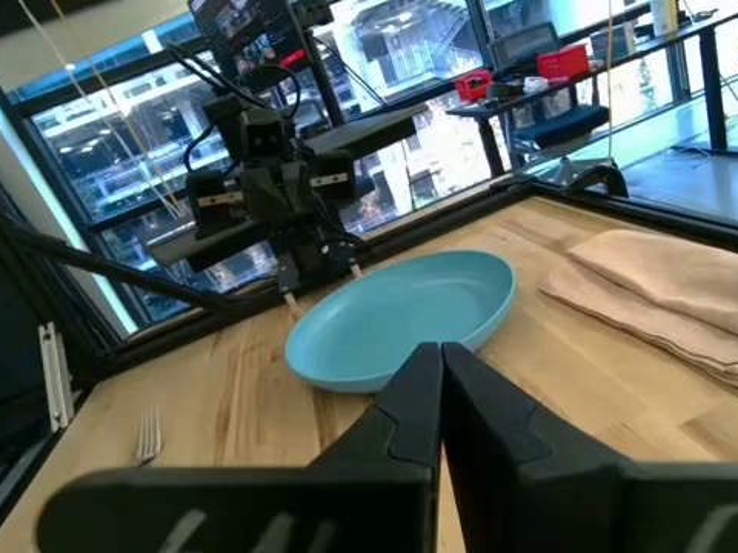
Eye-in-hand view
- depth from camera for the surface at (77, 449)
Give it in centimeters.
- The surface at (77, 449) appears at a camera distance of 57.8 centimeters.
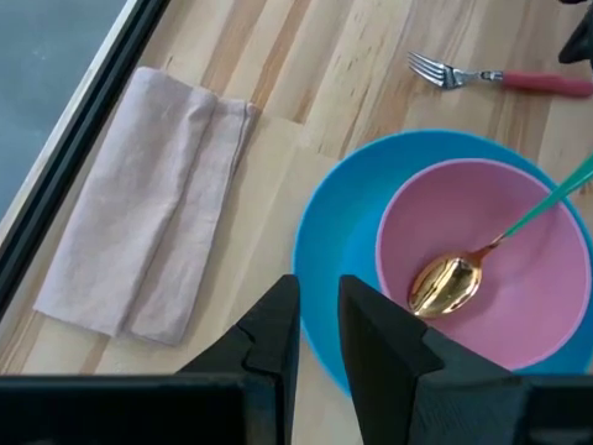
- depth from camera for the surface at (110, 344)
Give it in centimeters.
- The surface at (110, 344) appears at a camera distance of 33.8 centimeters.
